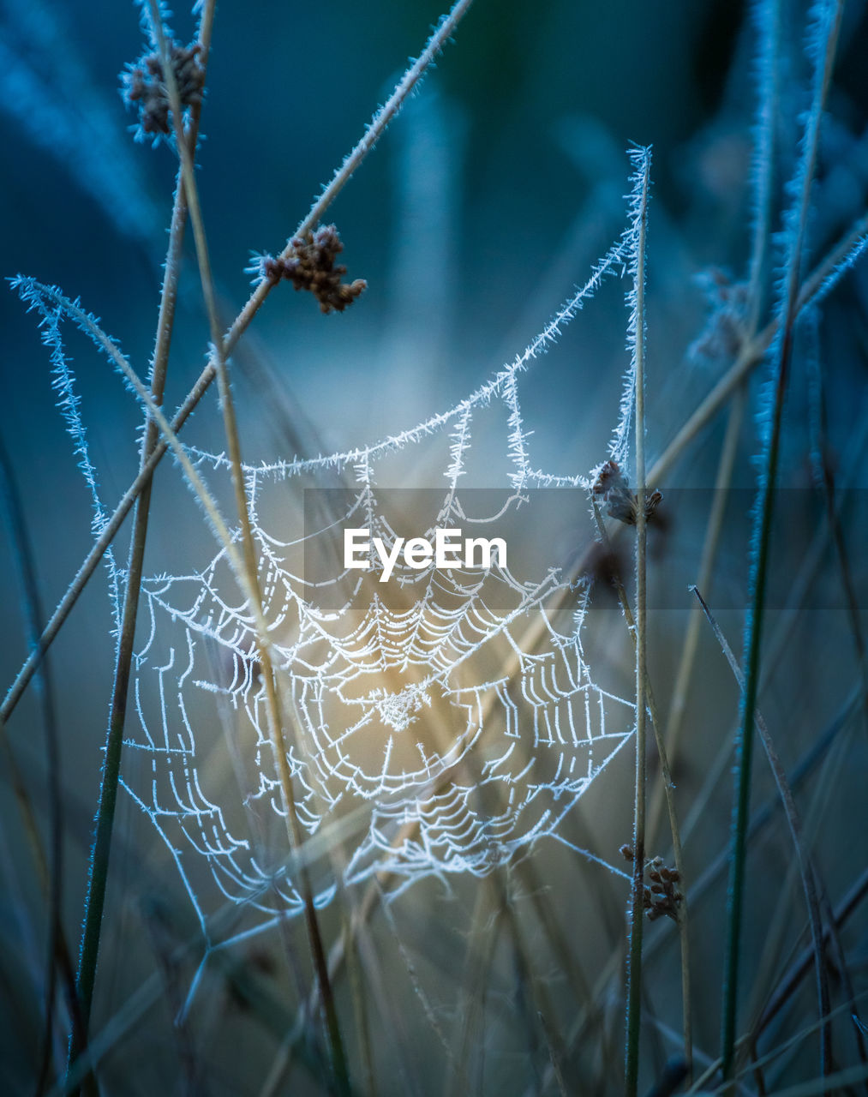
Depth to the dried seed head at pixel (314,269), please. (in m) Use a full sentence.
In this image, the depth of the dried seed head at pixel (314,269) is roughly 0.189 meters.
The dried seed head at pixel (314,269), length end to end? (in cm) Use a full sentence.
Measured along its longest side, the dried seed head at pixel (314,269) is about 2.7 centimeters.
